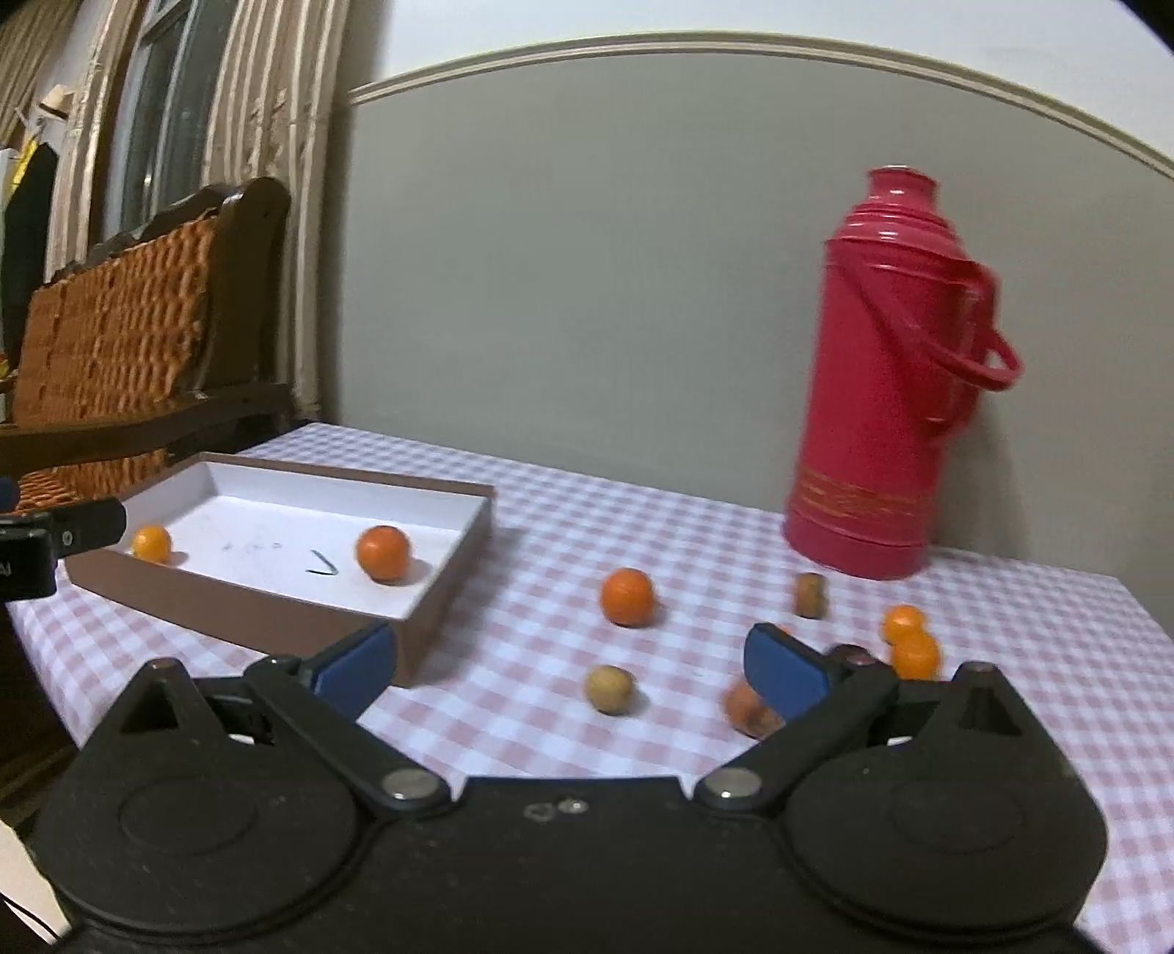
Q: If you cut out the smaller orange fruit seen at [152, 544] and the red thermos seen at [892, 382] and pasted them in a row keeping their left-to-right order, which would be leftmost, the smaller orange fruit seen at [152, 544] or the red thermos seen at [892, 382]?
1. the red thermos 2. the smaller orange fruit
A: 2
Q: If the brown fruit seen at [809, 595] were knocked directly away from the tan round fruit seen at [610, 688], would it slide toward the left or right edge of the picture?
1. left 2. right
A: 2
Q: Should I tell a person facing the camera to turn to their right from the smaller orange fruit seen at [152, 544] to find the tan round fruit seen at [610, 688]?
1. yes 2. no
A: 2
